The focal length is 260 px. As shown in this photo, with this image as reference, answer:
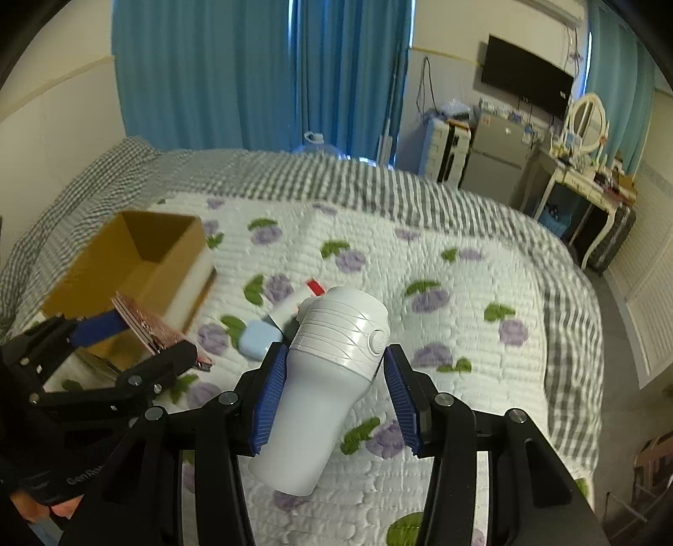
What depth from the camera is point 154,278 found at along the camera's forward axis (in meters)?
0.218

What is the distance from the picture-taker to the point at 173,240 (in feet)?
1.055

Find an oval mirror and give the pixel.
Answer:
[587,119]

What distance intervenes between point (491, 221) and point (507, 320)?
0.290 metres

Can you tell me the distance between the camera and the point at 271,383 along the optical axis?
0.299 feet

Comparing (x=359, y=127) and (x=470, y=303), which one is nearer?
(x=470, y=303)

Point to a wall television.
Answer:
(526, 88)

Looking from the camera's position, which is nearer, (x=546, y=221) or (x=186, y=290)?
(x=186, y=290)

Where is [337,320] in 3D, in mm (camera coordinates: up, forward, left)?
(-17, 116, -1)

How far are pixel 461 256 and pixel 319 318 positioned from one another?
0.325 m

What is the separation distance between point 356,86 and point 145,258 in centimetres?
202.8

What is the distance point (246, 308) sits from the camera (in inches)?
13.09

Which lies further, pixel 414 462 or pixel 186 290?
pixel 186 290

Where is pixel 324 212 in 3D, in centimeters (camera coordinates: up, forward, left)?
(11.0, 40.2, 1.8)

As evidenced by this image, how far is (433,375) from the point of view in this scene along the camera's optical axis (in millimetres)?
233

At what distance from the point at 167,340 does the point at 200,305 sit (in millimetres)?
227

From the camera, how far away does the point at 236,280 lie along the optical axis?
1.153 ft

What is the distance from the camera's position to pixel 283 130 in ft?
6.009

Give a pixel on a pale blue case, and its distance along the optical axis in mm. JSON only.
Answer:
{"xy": [259, 340], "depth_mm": 293}

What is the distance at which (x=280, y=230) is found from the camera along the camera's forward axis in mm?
394
